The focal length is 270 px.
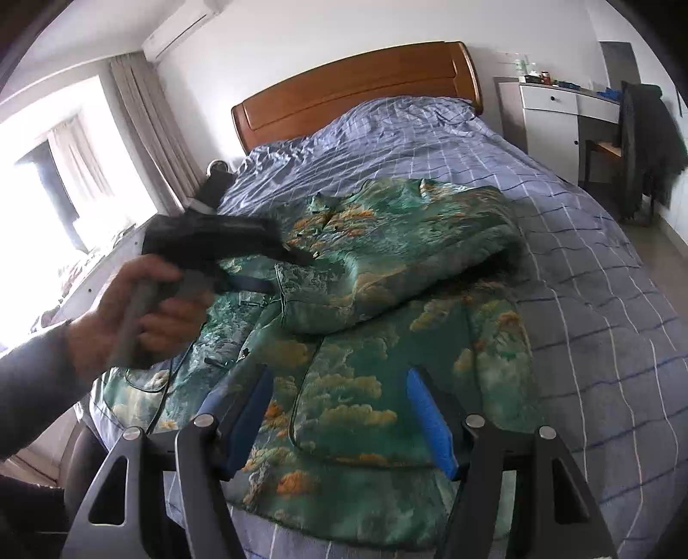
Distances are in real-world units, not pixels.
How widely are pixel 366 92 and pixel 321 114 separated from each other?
35.1cm

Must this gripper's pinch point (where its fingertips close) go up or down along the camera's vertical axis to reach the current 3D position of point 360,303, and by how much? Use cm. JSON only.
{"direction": "up", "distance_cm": 3.1}

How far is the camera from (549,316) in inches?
7.67

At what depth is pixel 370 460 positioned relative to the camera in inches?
5.62

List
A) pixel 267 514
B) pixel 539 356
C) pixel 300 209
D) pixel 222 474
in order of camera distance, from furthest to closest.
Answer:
pixel 300 209
pixel 539 356
pixel 267 514
pixel 222 474

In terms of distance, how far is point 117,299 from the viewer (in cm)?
15.7

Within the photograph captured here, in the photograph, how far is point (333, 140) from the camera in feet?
4.285

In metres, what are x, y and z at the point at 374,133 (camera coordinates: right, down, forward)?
(0.190, -0.840, 1.168)

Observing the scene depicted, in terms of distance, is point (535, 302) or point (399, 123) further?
point (399, 123)

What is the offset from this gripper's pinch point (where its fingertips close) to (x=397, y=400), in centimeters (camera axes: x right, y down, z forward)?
(3.9, 3.3, 3.7)

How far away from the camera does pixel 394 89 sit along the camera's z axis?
4.242ft

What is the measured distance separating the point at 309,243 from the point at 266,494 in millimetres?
372

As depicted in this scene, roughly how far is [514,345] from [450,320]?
0.057m

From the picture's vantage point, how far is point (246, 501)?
5.44 inches

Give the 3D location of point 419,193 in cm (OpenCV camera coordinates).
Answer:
(14.2, -17.8, 41.8)

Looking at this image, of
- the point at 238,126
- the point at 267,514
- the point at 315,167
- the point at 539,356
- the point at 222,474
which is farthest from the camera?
the point at 238,126

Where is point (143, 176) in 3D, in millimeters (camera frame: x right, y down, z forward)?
(-1712, -1059, 1693)

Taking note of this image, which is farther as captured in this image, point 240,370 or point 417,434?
point 240,370

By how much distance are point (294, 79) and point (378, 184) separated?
1.614 metres

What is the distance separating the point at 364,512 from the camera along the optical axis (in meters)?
0.115

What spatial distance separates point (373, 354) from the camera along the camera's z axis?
197mm

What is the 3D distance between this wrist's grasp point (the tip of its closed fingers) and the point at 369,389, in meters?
0.060

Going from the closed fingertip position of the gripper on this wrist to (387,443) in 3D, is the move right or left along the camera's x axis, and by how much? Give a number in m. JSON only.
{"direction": "right", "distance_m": 0.030}

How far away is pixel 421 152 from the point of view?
759 millimetres

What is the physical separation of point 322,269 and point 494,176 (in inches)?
17.24

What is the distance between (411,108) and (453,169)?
0.948 m
